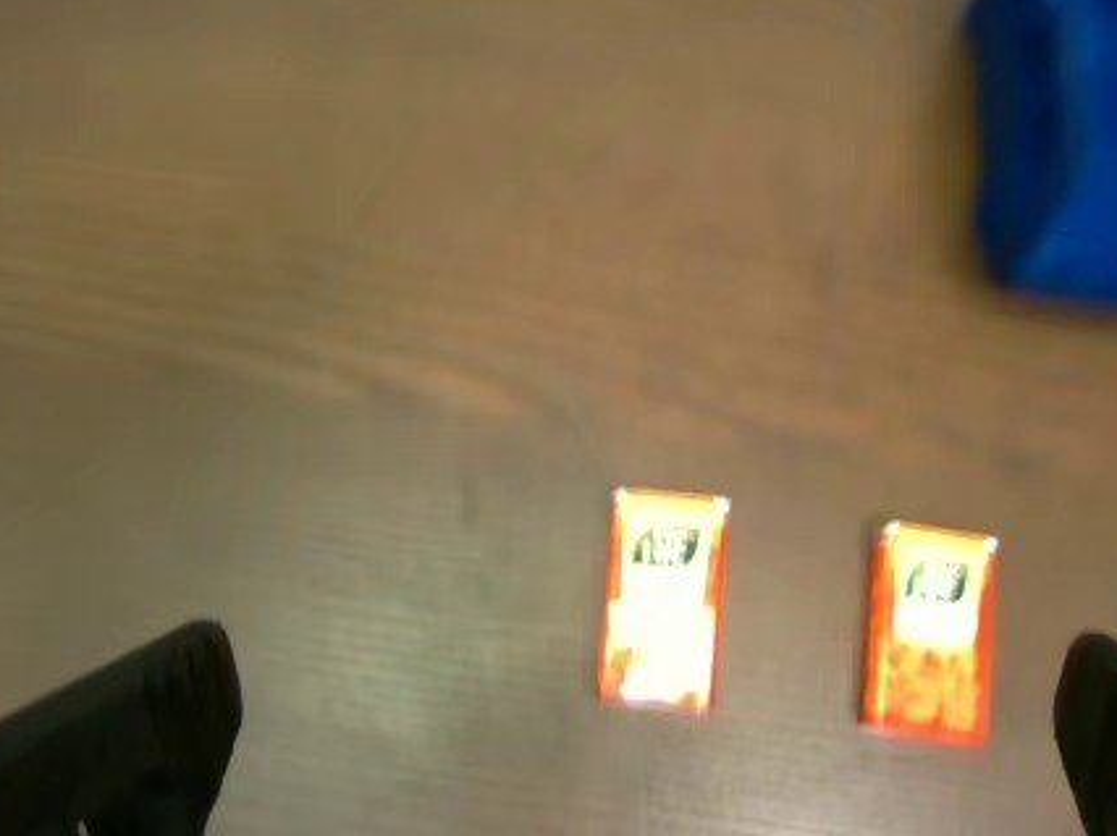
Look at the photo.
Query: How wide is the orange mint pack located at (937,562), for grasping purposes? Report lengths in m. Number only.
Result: 0.038
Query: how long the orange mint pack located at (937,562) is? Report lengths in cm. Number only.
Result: 6.4
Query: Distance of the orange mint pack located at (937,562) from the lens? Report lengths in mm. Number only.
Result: 269
